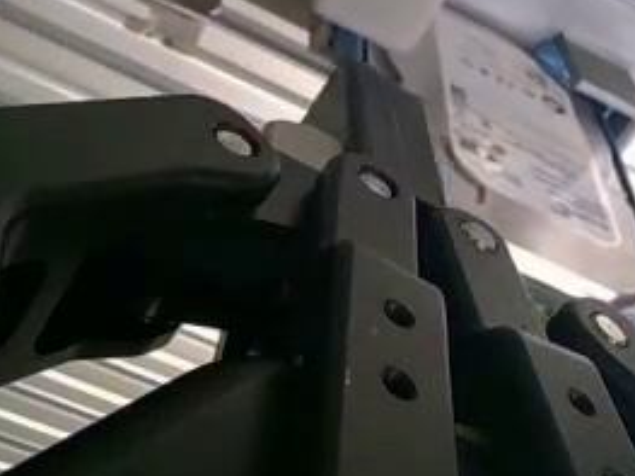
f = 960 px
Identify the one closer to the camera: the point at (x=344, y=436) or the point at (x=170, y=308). The point at (x=344, y=436)
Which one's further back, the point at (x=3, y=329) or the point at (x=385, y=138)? The point at (x=385, y=138)
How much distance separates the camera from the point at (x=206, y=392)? 8.3 cm
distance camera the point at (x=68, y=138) 9.6 cm
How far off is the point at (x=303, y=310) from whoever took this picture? 9.8 cm
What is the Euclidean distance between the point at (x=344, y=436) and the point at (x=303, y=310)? 2.6 cm
